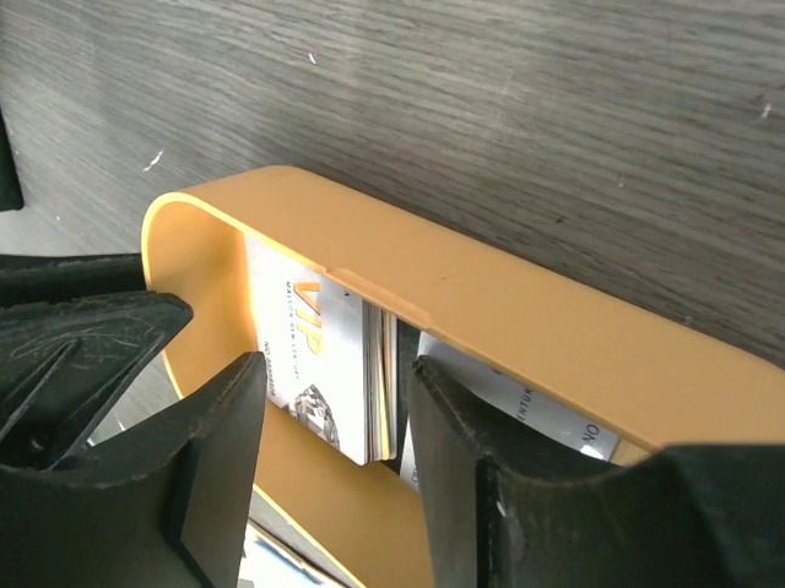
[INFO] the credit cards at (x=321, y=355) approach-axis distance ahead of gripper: 0.01 metres
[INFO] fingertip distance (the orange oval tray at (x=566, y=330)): 0.07 metres
